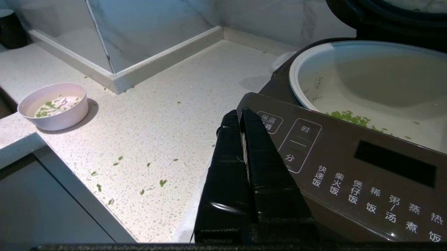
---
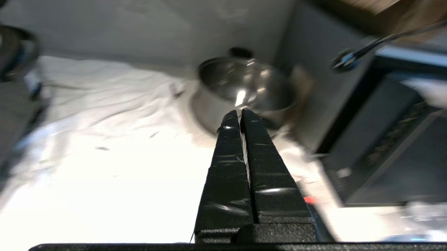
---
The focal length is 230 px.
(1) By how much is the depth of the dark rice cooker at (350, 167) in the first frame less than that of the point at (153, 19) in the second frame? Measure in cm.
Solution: 47.7 cm
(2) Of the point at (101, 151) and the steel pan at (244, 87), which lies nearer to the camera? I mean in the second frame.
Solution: The point at (101, 151)
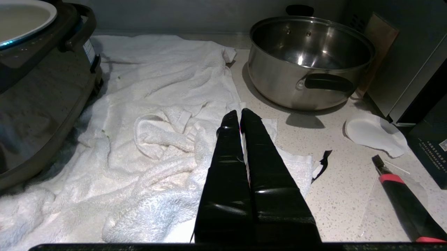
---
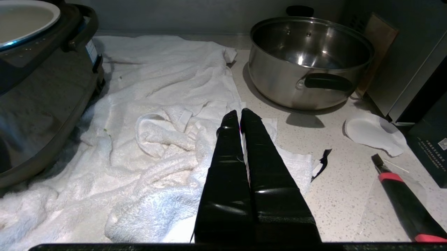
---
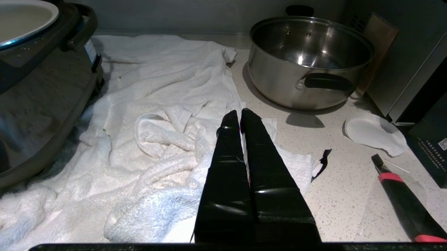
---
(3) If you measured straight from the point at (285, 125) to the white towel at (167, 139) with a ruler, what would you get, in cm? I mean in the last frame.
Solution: 23.1 cm
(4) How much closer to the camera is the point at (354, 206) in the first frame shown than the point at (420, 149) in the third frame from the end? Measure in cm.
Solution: 27.7 cm
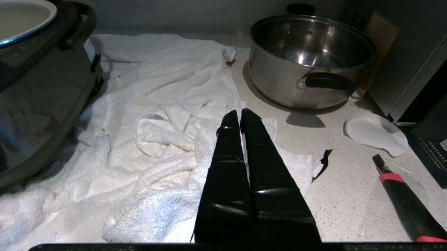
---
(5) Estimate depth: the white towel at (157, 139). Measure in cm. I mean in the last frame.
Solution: 38.2 cm
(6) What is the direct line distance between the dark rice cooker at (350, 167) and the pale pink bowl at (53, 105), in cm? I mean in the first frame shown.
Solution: 56.9 cm
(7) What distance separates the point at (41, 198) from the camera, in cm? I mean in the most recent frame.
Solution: 30.3 cm
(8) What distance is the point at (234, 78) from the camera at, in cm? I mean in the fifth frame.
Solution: 56.0 cm
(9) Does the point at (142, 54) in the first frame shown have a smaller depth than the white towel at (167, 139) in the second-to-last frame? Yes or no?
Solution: No
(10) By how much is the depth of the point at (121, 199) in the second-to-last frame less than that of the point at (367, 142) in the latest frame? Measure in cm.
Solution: 11.2 cm
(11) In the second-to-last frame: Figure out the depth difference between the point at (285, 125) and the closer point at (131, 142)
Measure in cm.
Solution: 6.5 cm
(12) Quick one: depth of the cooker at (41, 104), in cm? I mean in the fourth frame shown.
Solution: 30.6 cm
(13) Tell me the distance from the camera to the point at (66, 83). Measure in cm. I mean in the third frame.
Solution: 35.9 cm
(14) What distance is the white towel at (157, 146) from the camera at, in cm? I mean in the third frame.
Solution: 37.7 cm
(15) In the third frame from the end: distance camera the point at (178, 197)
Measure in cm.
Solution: 25.8 cm
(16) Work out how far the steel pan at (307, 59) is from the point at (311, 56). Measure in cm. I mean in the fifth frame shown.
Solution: 1.2 cm
